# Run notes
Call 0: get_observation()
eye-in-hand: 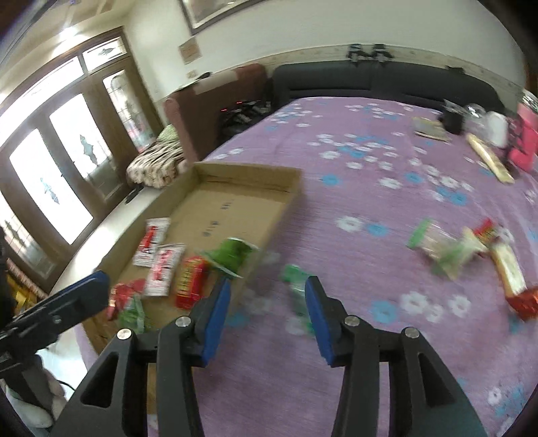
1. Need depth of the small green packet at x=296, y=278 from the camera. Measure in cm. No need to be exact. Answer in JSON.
{"value_cm": 18}
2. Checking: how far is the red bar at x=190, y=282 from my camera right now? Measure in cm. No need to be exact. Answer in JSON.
{"value_cm": 18}
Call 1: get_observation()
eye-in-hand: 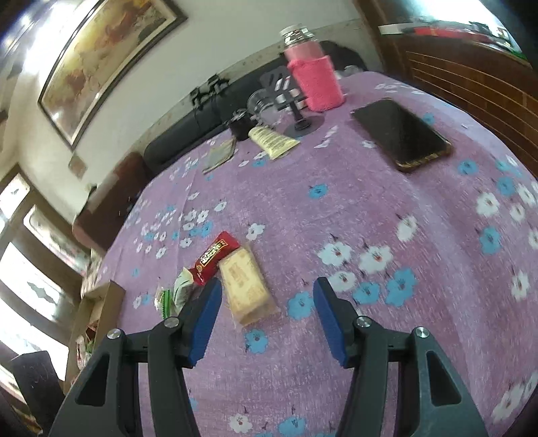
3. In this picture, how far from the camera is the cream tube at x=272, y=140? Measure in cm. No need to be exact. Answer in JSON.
{"value_cm": 33}
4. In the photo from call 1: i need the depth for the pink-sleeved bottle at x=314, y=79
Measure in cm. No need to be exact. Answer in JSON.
{"value_cm": 29}
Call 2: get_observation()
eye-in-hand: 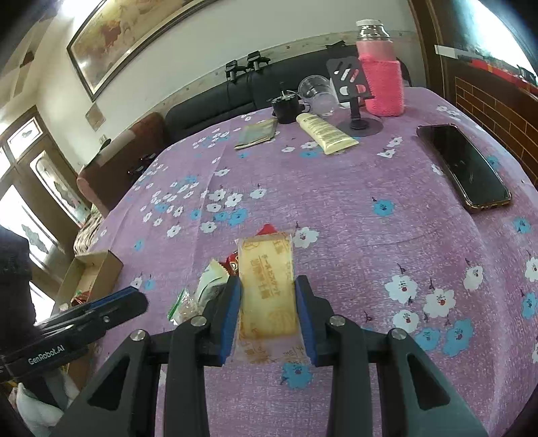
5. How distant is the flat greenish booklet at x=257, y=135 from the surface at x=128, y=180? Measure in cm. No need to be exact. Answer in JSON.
{"value_cm": 131}
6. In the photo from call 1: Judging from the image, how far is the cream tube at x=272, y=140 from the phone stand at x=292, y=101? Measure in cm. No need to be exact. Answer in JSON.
{"value_cm": 8}
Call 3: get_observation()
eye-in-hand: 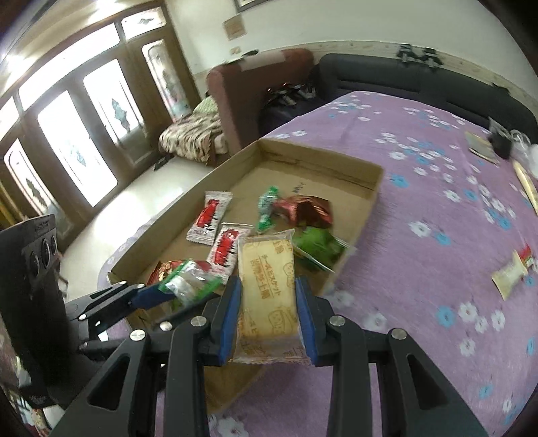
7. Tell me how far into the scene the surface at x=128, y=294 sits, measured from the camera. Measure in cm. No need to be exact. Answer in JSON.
{"value_cm": 14}
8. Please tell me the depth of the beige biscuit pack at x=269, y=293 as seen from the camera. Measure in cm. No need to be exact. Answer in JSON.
{"value_cm": 12}
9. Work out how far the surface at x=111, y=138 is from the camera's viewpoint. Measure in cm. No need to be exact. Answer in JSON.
{"value_cm": 195}
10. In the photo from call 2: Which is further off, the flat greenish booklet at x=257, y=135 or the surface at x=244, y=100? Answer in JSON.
{"value": "surface at x=244, y=100"}
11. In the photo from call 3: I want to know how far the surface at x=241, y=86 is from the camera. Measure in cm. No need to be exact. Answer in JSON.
{"value_cm": 107}
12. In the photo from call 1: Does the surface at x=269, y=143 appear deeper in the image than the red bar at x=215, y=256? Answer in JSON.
{"value": true}
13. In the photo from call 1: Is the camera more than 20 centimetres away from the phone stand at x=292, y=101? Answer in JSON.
{"value": true}
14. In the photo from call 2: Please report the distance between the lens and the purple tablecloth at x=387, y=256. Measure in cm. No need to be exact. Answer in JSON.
{"value_cm": 14}
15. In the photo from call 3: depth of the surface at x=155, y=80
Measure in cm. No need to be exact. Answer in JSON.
{"value_cm": 202}
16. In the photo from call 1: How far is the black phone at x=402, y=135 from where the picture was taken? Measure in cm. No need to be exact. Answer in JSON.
{"value_cm": 19}
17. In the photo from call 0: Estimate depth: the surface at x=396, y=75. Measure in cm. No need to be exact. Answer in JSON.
{"value_cm": 85}
